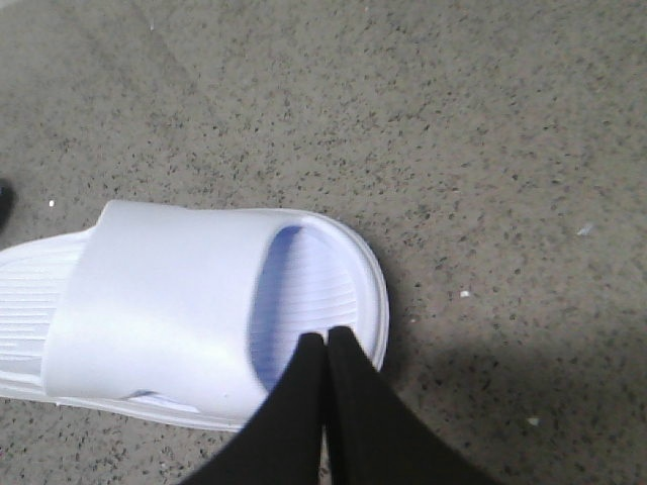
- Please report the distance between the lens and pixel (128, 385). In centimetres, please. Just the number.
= 18.5
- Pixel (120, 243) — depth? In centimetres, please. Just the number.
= 20.6
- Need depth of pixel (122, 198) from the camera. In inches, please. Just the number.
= 12.0
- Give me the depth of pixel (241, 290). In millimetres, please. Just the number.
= 190
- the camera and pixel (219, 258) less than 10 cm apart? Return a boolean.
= false
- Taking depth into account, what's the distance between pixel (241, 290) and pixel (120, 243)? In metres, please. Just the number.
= 0.057
